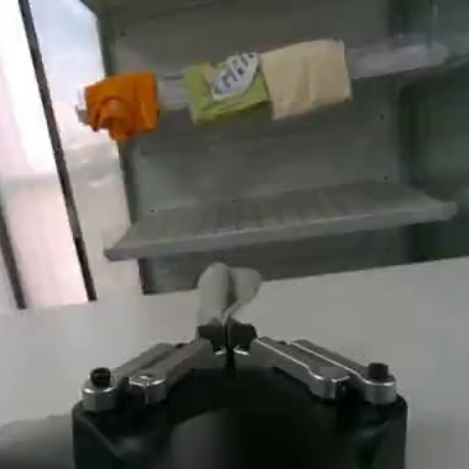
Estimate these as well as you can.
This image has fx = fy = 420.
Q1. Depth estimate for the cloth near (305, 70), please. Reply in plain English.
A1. Relative to the camera, the cloth near (305, 70) sits at a depth of 38.8 in.

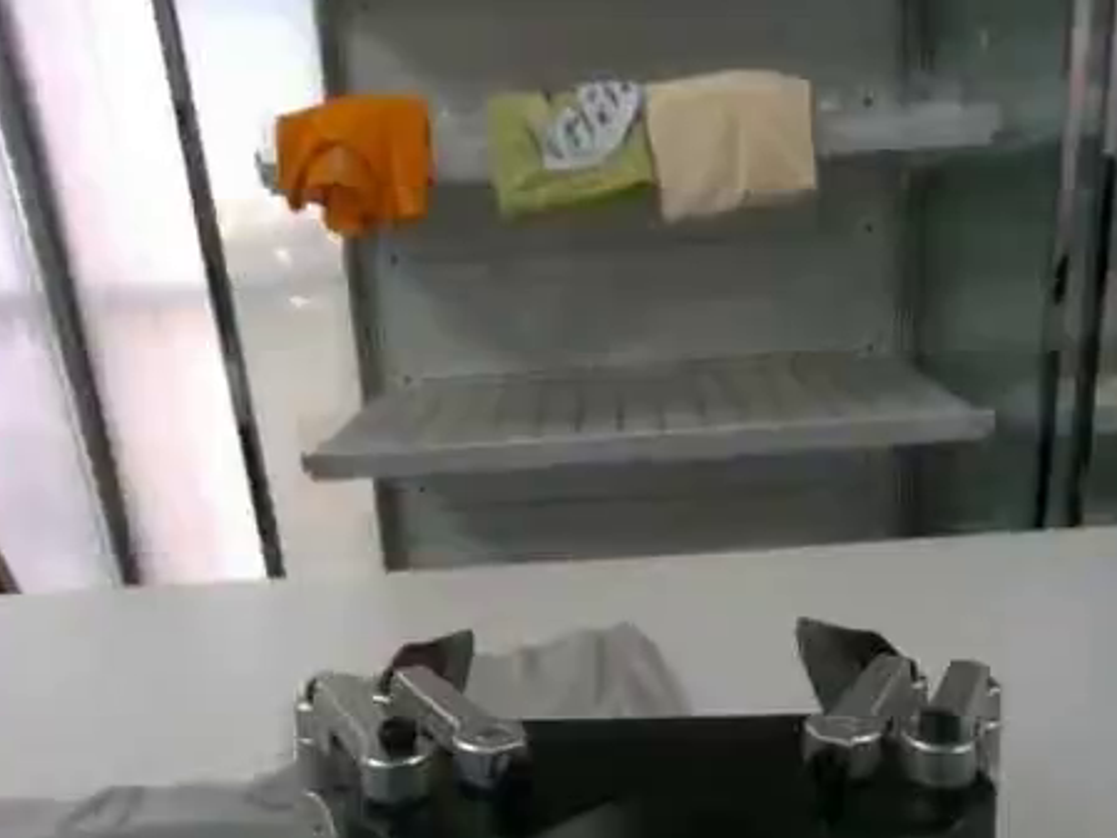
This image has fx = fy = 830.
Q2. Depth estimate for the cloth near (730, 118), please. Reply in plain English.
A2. Relative to the camera, the cloth near (730, 118) sits at a depth of 38.0 in.

